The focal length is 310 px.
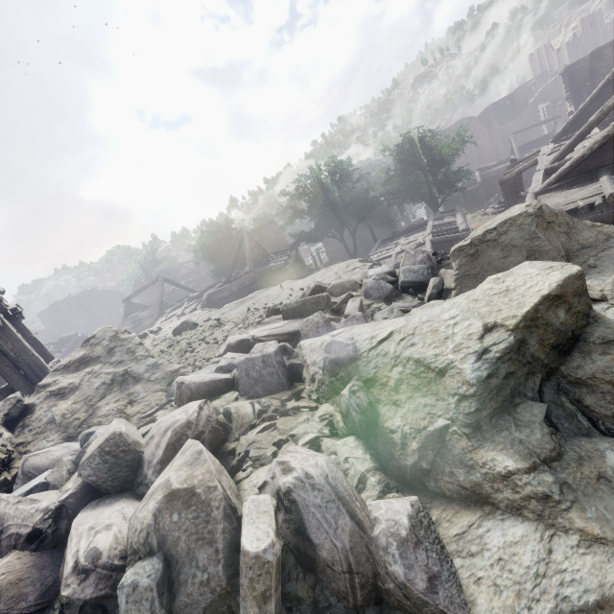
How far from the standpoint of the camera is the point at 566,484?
1.25m

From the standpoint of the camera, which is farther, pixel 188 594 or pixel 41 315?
pixel 41 315

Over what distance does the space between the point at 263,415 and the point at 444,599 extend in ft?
5.18

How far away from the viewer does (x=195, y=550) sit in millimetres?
1308

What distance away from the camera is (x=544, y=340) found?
1637 mm

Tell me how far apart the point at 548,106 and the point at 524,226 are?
291 feet

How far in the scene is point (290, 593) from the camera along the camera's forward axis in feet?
4.42

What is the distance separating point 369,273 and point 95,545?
4309 millimetres

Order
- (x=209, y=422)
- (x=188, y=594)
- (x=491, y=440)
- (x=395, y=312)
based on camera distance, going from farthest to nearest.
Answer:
(x=395, y=312) → (x=209, y=422) → (x=491, y=440) → (x=188, y=594)

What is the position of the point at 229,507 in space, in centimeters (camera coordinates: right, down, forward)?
(-36, 93, 143)

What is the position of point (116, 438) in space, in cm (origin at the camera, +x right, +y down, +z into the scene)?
(-133, 92, 214)

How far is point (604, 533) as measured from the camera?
3.71 ft

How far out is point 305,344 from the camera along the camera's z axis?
3090 millimetres

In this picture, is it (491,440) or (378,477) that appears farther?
(378,477)

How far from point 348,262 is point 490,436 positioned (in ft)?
21.8

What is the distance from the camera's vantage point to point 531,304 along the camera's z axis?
63.1 inches

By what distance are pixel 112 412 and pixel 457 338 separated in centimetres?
400

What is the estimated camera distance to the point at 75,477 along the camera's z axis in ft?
8.70

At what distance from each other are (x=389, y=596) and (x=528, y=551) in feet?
1.87

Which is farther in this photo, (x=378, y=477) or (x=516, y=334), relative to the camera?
(x=378, y=477)

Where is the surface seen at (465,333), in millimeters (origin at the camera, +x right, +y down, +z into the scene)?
(886, 147, 1714)

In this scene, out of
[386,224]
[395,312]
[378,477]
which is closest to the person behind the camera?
[378,477]

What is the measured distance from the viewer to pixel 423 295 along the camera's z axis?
12.7 ft
